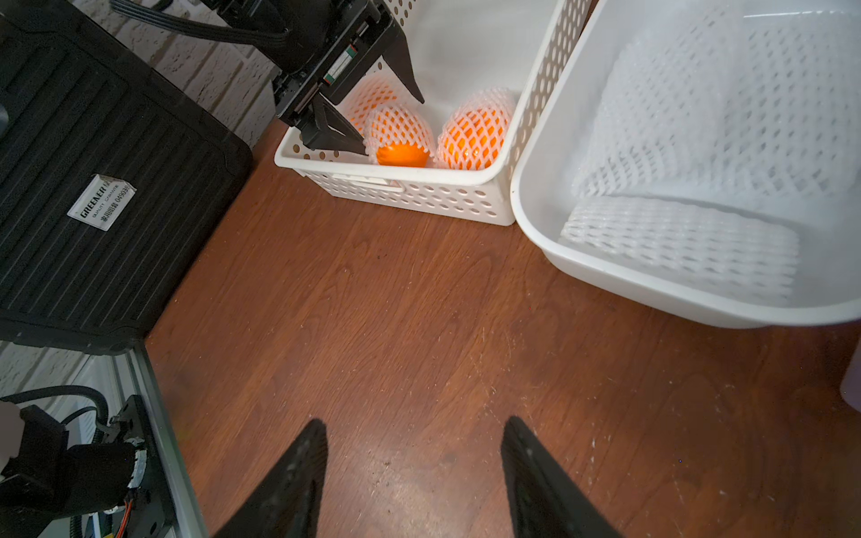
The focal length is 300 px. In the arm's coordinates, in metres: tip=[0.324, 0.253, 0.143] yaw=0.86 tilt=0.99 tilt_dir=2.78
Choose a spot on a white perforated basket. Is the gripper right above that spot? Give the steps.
White perforated basket: pixel (503, 43)
Going straight down, the gripper lands at: (509, 427)
Gap right in the picture ≈ 0.037 m
Gap up in the picture ≈ 0.348 m
Picture right, in the arm's axes = (cos(yaw), sin(yaw)) = (cos(0.86), sin(0.86)) = (0.652, 0.758)
Picture up, in the arm's axes = (-sin(yaw), cos(yaw)) = (-0.758, 0.652)
Move = gap right · picture right + gap up · picture up = 0.037 · (0.652, 0.758) + 0.348 · (-0.758, 0.652) = (-0.240, 0.255) m
New position = tip + move = (0.324, 0.253) + (-0.240, 0.255) = (0.084, 0.508) m
Length of the move = √((-0.240)² + 0.255²) = 0.350 m
Lined up (within 0.02 m)? 0.350 ≥ 0.02, so no
